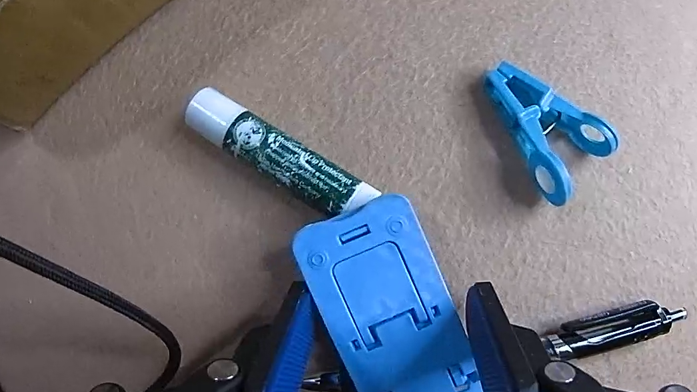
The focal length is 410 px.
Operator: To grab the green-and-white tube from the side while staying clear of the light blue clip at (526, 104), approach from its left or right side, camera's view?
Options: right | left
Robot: left
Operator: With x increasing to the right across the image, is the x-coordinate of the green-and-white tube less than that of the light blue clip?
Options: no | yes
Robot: yes
